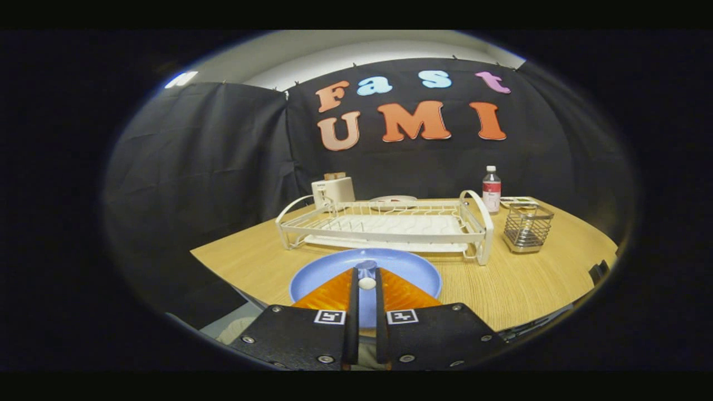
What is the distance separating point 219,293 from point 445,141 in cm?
150.0

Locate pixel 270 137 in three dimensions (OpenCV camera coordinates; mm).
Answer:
(-572, -510, 977)

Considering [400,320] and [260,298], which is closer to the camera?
[400,320]

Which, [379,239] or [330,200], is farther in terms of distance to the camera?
[330,200]

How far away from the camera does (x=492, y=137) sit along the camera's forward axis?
632 mm

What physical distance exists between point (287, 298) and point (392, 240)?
0.204m

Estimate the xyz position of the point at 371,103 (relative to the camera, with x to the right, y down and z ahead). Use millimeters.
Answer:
(60, -642, 824)

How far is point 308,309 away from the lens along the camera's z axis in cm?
7.5

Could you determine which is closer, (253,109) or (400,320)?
(400,320)

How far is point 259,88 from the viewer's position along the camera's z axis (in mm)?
824

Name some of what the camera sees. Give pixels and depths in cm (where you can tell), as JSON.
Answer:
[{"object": "blue plate", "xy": [411, 267], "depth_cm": 26.9}, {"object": "wire basket", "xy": [526, 228]}, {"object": "spoon", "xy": [367, 277]}, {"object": "desk", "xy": [517, 284]}, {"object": "toaster", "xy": [333, 190], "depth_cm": 70.5}, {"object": "bottle", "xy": [490, 189], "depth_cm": 44.8}]

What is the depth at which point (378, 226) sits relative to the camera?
19.12 inches

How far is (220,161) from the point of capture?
725 mm

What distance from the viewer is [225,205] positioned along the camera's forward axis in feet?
2.554

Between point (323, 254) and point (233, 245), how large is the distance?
32.4 centimetres

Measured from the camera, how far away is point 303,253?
0.375 meters

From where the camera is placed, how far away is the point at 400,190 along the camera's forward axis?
35.34 inches

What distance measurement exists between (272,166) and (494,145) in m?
1.241
